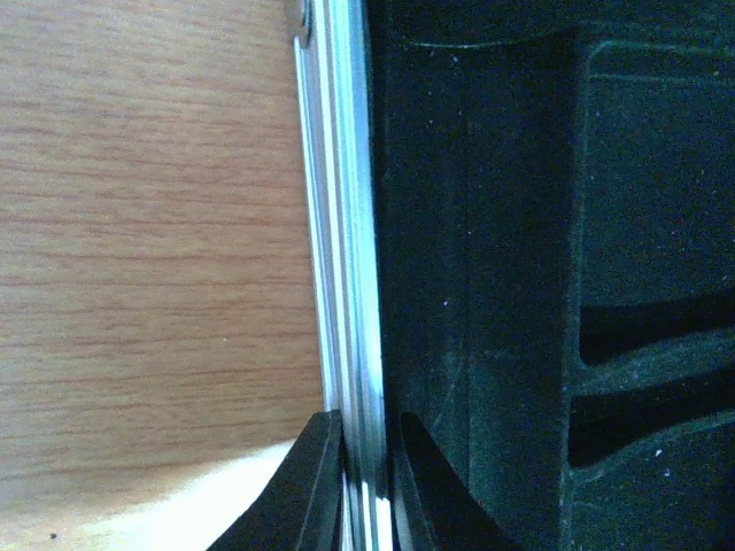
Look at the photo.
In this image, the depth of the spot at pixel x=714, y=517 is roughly 143 mm.
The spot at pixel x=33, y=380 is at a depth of 82 mm.
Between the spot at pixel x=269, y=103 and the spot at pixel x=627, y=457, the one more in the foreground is the spot at pixel x=269, y=103.
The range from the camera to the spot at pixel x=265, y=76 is 88 mm.
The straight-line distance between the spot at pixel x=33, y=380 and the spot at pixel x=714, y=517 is 193 mm.
